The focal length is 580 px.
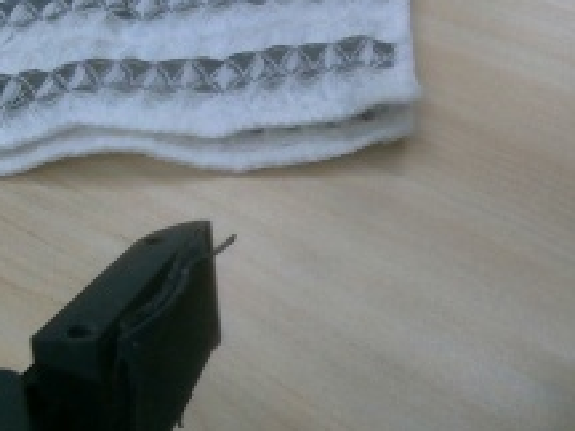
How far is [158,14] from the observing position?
0.200 metres

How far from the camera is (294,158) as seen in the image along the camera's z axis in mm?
158

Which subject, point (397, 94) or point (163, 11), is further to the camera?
point (163, 11)

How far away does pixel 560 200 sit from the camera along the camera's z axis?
133 mm

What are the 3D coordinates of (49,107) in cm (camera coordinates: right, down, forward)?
(-7.2, -3.3, 19.0)

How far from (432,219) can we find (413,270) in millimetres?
14

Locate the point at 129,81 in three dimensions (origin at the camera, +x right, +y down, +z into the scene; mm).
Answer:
(-48, -42, 188)

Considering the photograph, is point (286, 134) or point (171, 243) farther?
point (286, 134)

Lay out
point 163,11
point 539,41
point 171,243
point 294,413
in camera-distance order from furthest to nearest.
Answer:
point 163,11 > point 539,41 > point 294,413 > point 171,243

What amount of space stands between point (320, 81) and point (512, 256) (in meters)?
0.076

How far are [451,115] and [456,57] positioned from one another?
0.021 metres

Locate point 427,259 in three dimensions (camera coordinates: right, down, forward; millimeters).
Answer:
(33, 10, 135)

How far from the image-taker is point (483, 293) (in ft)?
0.418

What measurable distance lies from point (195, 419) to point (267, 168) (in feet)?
0.215

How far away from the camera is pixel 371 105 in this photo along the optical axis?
16.0 cm

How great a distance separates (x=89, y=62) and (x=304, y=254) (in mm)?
103

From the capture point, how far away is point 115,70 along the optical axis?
19.1cm

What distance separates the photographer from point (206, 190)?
160 mm

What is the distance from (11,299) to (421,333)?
104mm

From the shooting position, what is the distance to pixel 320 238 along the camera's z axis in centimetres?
14.5

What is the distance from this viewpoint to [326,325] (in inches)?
5.27

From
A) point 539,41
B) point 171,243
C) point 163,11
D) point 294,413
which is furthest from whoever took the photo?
point 163,11

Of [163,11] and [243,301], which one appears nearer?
[243,301]
